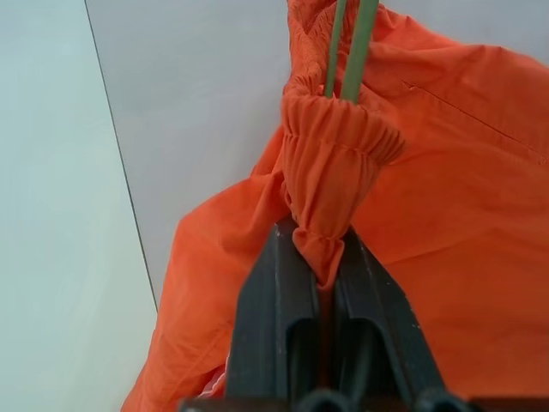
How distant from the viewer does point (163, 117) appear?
321 mm

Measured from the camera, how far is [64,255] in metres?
0.325

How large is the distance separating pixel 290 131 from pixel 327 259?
0.028m

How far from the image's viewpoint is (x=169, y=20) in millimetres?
338

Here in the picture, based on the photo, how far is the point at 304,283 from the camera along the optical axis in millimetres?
65

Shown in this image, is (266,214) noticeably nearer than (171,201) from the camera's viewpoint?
Yes

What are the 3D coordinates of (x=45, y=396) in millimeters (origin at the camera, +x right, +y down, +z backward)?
(-208, 173, -304)

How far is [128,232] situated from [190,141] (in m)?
0.102

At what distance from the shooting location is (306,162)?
6.8cm

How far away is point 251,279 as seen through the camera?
0.218 ft

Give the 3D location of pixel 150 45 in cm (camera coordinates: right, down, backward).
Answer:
(-12.5, -16.5, -33.9)

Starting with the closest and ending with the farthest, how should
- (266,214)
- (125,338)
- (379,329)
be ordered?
(379,329) → (266,214) → (125,338)

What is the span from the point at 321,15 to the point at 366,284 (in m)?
0.096

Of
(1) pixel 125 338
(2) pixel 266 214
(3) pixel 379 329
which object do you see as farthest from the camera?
(1) pixel 125 338

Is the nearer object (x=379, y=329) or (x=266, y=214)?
(x=379, y=329)

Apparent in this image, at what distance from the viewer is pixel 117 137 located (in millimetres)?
331

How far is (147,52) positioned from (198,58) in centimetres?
6.1

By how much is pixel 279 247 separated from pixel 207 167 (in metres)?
0.242

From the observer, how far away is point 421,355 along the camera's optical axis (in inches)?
2.32

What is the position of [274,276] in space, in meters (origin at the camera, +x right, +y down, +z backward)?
(0.000, 0.014, -0.066)

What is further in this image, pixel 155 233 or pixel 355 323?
pixel 155 233

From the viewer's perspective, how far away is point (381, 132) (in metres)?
0.065

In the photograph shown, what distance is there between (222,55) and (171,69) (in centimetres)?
5.4
